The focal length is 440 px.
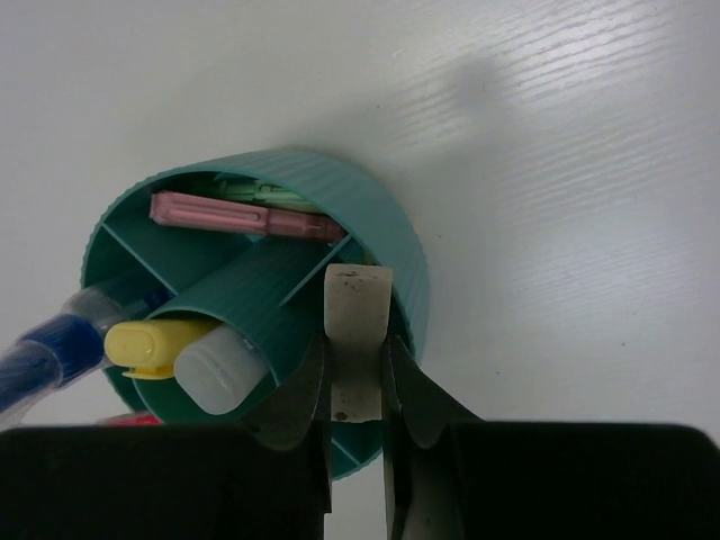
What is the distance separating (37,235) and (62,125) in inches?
3.37

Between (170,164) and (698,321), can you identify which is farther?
(170,164)

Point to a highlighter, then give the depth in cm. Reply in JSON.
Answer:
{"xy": [146, 343], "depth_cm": 13.4}

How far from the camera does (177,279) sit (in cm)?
17.9

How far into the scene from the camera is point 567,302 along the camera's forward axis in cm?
23.8

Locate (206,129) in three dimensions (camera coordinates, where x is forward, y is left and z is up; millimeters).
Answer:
(249, 92, 82)

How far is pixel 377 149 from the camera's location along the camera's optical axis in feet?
0.759

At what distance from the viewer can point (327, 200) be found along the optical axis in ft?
0.495

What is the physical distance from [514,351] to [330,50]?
19.1cm

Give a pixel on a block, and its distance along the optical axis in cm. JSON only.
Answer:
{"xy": [359, 326], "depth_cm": 13.2}

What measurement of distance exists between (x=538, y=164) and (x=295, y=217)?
121 mm

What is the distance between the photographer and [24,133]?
0.278 metres

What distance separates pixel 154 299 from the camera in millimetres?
184

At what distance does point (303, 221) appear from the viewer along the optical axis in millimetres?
200

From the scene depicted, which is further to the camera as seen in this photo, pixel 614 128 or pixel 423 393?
pixel 614 128

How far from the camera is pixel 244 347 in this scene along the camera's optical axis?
0.140 m

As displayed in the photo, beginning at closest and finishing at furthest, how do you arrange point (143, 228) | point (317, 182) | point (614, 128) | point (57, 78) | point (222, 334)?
point (222, 334) → point (317, 182) → point (143, 228) → point (614, 128) → point (57, 78)

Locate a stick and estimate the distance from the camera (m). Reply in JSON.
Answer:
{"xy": [242, 216], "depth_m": 0.187}

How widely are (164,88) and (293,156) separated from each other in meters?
0.105

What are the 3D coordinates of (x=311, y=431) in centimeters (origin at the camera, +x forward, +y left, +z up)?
(6.9, 0.9, -2.4)
